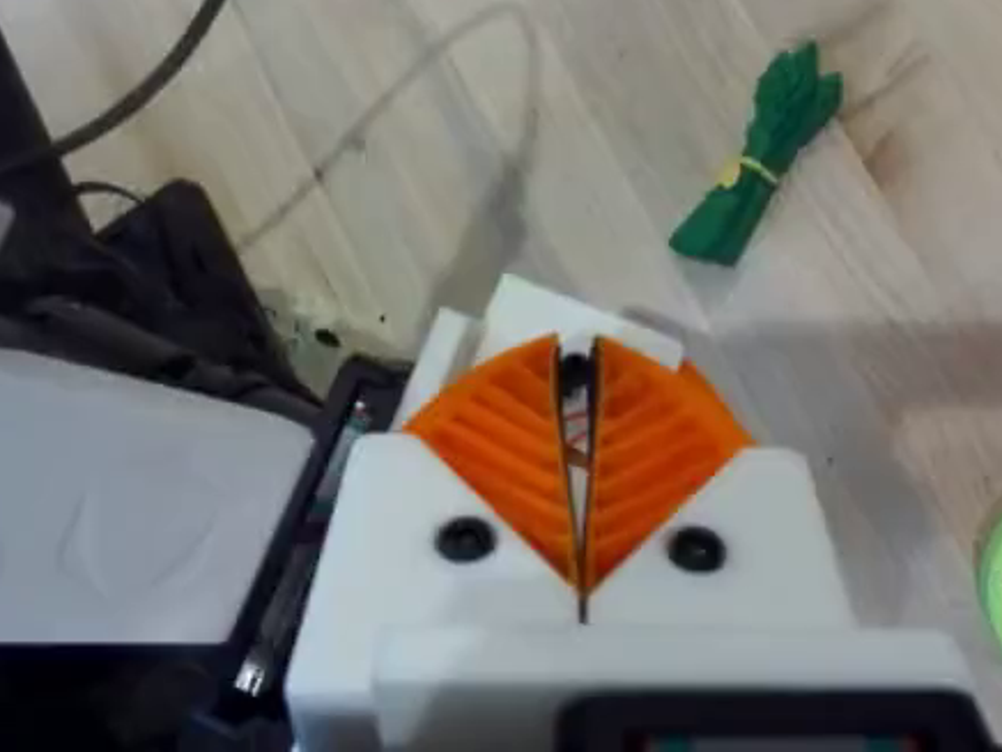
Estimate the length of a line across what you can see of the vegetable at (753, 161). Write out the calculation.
True size ≈ 9.6 cm
Endpoints: (688, 259), (819, 62)
Size in pixels = √((819 − 688)² + (259 − 62)²) = 237 px
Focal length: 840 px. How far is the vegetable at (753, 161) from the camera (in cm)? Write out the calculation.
Depth = focal length × true size / size in pixels = 840 × 9.6 / 237 = 34.0 cm
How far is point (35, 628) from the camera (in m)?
0.169
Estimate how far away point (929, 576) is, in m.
0.355
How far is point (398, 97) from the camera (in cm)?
41.8
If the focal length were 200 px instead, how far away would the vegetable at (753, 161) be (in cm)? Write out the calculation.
Depth = focal length × true size / size in pixels = 200 × 9.6 / 237 = 8.1 cm
